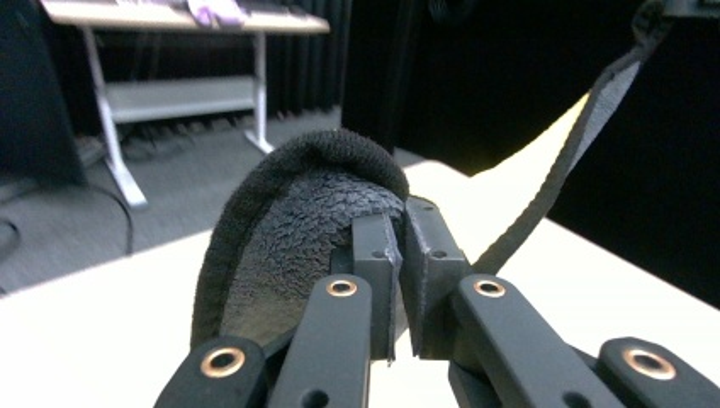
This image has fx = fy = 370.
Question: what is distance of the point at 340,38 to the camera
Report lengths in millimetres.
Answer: The camera is 2462 mm from the point at 340,38.

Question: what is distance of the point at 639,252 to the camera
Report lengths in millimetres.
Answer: The camera is 661 mm from the point at 639,252.

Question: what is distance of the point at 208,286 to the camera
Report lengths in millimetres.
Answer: The camera is 125 mm from the point at 208,286.

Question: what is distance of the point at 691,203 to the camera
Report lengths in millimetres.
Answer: The camera is 589 mm from the point at 691,203.

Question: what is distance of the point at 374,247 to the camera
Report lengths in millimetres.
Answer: The camera is 86 mm from the point at 374,247.

